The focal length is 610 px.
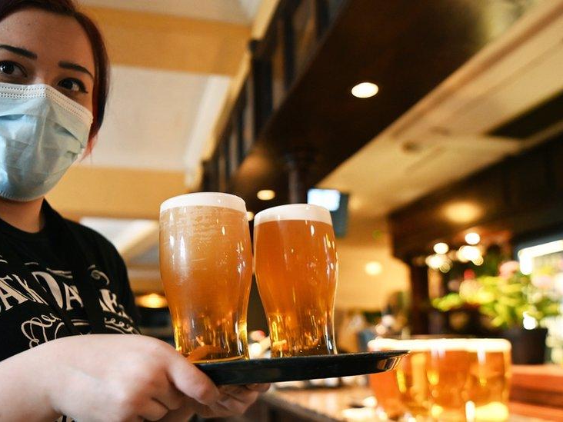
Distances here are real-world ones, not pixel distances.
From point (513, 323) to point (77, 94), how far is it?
2489 mm

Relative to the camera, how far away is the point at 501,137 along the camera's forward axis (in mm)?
4992

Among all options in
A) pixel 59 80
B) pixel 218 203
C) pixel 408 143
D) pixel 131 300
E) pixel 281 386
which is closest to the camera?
pixel 218 203

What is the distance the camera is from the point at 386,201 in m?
7.22

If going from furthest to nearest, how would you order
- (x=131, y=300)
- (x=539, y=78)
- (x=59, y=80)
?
(x=539, y=78) > (x=131, y=300) > (x=59, y=80)

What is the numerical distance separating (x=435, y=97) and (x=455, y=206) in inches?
88.0

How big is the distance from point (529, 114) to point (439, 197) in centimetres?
201

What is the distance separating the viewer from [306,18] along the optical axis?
2454mm

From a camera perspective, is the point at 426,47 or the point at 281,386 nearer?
the point at 426,47

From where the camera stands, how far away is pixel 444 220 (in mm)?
6396

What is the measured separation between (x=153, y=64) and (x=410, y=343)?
97.9 inches

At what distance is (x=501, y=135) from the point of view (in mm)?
4976

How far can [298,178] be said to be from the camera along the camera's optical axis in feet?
10.9

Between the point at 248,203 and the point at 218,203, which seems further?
the point at 248,203

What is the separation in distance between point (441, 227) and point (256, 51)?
383 cm

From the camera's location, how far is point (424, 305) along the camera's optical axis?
562 centimetres

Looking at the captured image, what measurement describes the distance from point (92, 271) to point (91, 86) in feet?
1.02

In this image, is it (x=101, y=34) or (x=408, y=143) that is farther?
(x=408, y=143)

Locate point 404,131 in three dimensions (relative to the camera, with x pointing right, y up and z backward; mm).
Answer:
(977, 628, -4844)

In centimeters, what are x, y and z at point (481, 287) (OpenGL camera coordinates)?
(99, -38, -304)

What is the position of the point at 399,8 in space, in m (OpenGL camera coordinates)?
(0.36, 0.63, -1.89)

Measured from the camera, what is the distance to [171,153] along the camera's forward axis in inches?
225

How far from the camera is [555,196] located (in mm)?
4629
